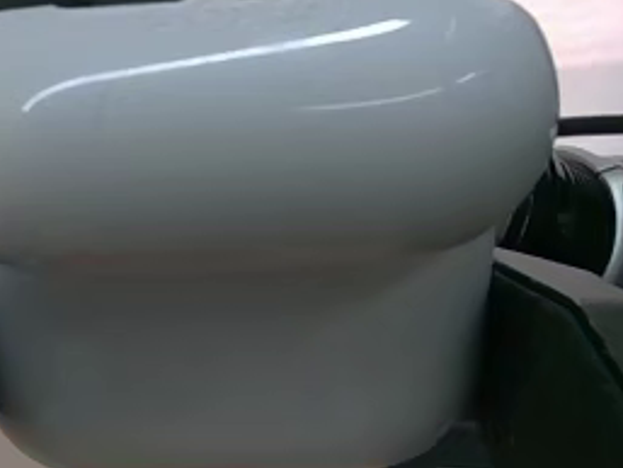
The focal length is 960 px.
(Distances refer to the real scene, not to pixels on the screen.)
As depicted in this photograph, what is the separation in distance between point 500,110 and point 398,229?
0.012 metres

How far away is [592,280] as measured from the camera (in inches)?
3.59

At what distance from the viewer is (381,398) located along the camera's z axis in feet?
0.299

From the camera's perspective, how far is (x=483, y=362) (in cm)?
9.7

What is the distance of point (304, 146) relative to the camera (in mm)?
73

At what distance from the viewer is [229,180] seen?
73 millimetres

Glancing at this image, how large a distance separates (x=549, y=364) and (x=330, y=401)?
0.020 metres

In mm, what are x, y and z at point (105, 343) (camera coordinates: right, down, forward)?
(-19, 10, 86)

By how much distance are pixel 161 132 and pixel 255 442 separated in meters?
0.036

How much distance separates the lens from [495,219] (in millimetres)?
84

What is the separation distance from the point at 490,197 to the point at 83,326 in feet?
0.121

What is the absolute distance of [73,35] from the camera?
0.075m

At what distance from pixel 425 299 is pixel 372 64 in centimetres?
2.4

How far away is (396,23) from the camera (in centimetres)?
7.7

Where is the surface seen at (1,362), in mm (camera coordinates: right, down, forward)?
(-30, 13, 89)

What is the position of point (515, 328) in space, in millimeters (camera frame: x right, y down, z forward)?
(18, 9, 91)

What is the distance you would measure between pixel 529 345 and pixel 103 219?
0.040 metres

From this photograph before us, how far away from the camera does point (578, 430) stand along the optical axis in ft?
0.261
